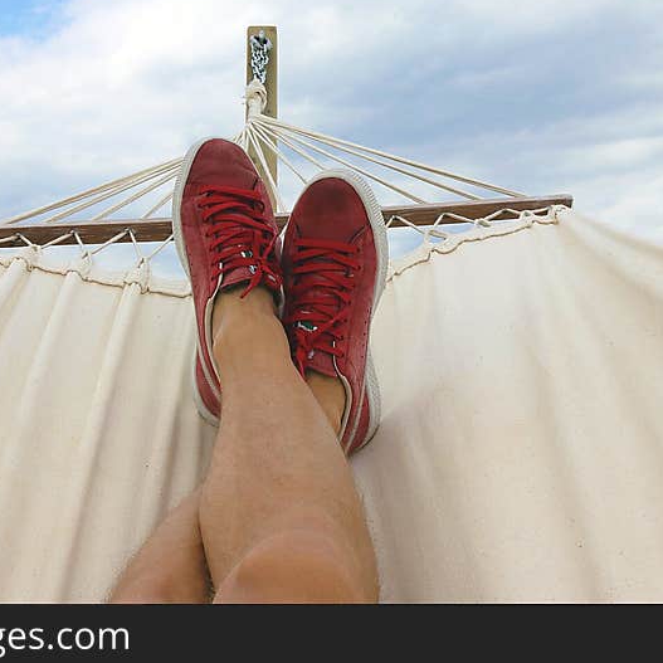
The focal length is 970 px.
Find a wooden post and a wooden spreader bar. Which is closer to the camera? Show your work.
Wooden post: pixel (268, 86), depth ≈ 257.5 cm
Wooden spreader bar: pixel (162, 224), depth ≈ 159.7 cm
Depths: 159.7 < 257.5
Answer: wooden spreader bar
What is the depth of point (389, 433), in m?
1.015
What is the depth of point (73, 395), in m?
1.083
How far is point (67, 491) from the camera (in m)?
0.939
